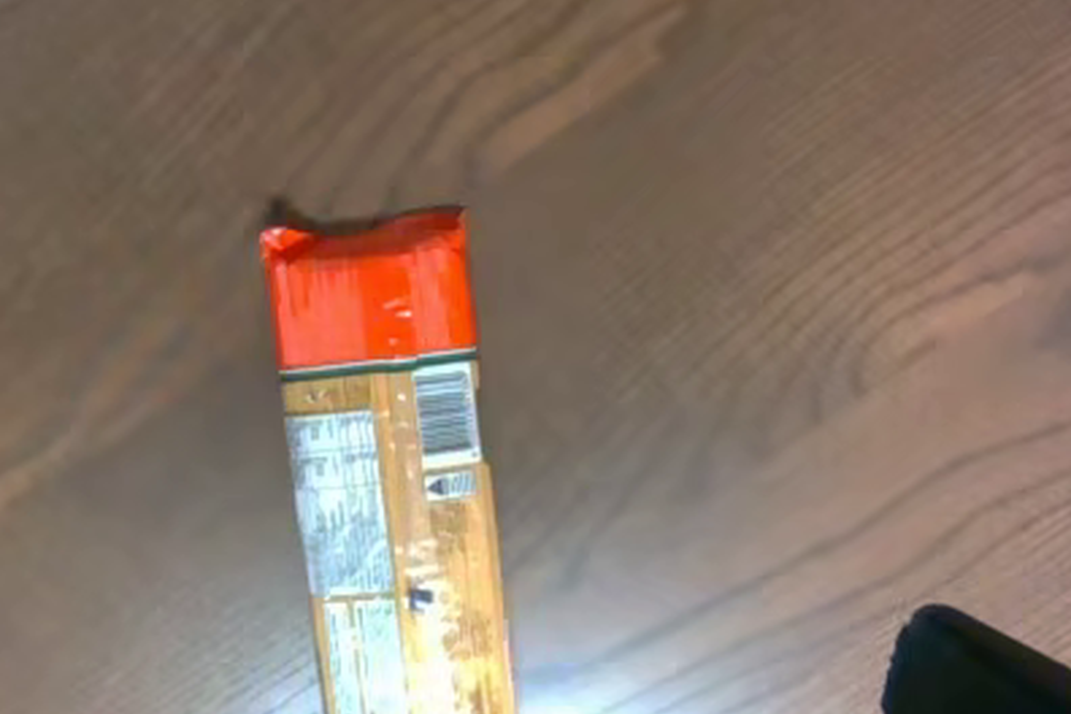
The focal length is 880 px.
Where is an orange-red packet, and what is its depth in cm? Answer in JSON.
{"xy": [390, 531], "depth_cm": 38.6}
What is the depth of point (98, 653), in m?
0.425
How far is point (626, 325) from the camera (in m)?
0.409
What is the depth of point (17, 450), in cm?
42.2
